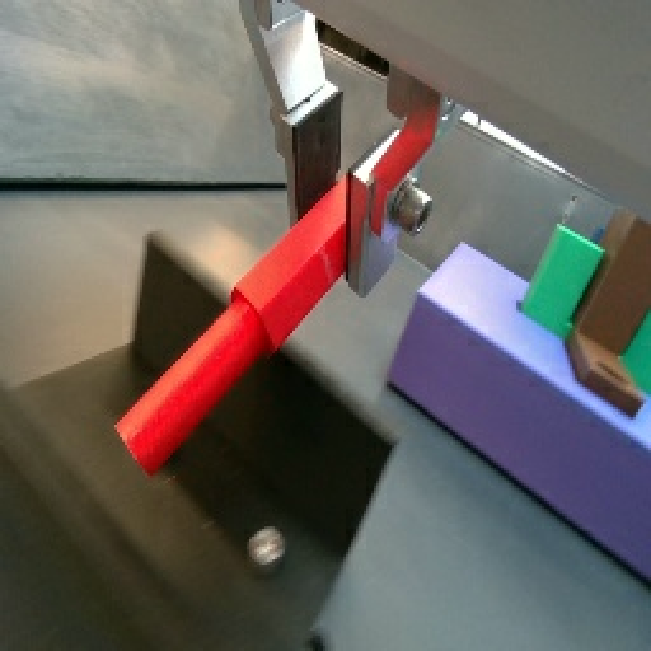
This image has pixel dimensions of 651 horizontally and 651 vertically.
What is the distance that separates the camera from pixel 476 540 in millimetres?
190

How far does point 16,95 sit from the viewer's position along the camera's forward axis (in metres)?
0.262

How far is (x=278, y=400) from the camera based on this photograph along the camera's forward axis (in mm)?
147

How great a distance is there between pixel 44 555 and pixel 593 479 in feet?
0.831

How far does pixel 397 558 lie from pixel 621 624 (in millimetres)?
120

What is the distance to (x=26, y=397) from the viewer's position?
0.140 metres

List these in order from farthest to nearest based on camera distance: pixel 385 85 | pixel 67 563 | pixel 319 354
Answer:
pixel 385 85, pixel 319 354, pixel 67 563

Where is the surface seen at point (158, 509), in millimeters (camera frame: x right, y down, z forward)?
(-52, 46, 130)

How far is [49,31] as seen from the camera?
291 millimetres

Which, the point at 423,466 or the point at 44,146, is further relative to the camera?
the point at 44,146

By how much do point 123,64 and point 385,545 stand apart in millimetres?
357

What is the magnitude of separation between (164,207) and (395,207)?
268 mm

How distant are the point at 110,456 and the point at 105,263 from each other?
0.130 m

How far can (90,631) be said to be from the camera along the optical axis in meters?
0.103

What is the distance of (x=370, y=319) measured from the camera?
13.10 inches

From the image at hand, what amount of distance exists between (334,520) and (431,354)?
0.411ft

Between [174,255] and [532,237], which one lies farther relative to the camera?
[532,237]

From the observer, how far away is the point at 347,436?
13.7 centimetres

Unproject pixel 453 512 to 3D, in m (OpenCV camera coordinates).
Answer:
(0.068, 0.071, 0.198)

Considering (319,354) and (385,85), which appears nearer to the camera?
(319,354)

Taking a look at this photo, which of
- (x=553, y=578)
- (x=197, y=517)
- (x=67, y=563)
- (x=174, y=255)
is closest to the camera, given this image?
(x=67, y=563)

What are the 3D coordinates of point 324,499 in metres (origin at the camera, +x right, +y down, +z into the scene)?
(0.002, 0.048, 0.145)

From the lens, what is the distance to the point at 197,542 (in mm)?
127
